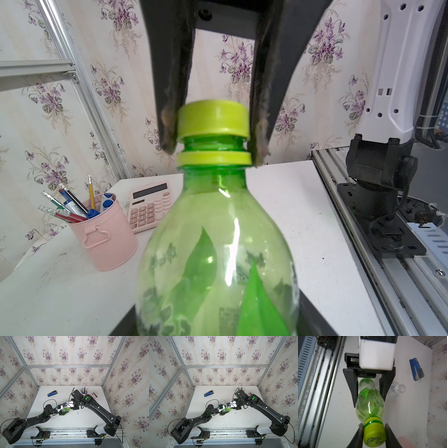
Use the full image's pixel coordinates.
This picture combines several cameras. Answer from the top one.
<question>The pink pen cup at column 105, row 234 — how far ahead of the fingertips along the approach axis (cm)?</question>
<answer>23.2 cm</answer>
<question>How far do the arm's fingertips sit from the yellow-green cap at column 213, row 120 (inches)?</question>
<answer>2.9 in</answer>
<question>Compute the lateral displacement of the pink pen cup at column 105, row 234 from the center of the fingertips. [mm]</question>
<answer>217 mm left</answer>
